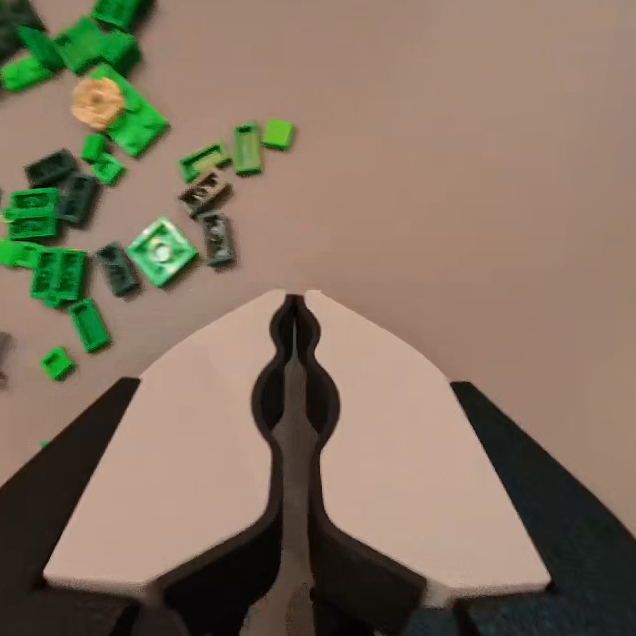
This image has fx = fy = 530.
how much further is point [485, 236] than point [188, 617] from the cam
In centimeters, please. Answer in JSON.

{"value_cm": 8.9}

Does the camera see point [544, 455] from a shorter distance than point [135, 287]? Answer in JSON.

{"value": true}

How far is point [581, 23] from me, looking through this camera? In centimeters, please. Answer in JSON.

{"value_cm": 16.2}

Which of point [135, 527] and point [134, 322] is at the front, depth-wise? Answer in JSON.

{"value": "point [135, 527]"}

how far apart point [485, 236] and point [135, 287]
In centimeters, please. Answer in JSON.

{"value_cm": 10.5}

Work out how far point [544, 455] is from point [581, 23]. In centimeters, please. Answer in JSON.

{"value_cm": 14.0}

